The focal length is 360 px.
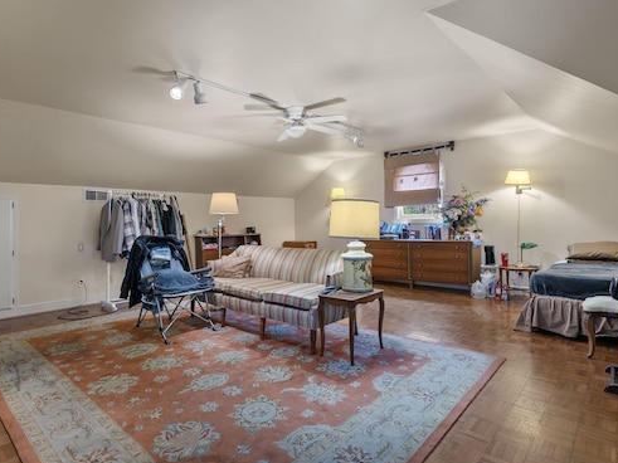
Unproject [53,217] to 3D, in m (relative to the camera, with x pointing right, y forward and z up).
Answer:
(-3.66, 4.95, 0.21)

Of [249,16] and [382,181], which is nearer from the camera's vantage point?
[249,16]

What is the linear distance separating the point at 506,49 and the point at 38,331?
16.9 ft

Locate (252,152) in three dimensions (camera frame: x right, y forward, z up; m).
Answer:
(-1.02, 6.39, 1.40)

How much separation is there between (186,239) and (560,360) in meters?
5.57

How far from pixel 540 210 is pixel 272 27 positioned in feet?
17.1

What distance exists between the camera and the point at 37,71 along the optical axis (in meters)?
2.91

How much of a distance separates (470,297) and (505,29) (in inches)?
174

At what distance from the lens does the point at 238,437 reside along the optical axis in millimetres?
2055

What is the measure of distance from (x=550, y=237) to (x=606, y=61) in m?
4.24

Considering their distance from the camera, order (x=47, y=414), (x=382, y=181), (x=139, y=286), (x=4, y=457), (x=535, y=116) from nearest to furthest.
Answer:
(x=4, y=457) → (x=47, y=414) → (x=139, y=286) → (x=535, y=116) → (x=382, y=181)

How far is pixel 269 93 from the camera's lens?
3.75 metres

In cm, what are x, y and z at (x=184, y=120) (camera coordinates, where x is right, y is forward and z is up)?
(-161, 456, 143)

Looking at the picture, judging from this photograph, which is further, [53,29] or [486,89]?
[486,89]

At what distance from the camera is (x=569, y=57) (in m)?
2.32

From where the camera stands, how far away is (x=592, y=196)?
5.50 meters

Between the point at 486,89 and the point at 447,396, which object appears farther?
the point at 486,89

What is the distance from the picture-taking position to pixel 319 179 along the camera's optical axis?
8.45m

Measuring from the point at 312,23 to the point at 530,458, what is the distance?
9.28 ft

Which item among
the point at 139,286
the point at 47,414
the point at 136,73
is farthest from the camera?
the point at 139,286

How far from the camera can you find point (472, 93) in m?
4.02

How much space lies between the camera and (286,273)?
4.26 meters

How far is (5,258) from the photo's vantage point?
4509mm
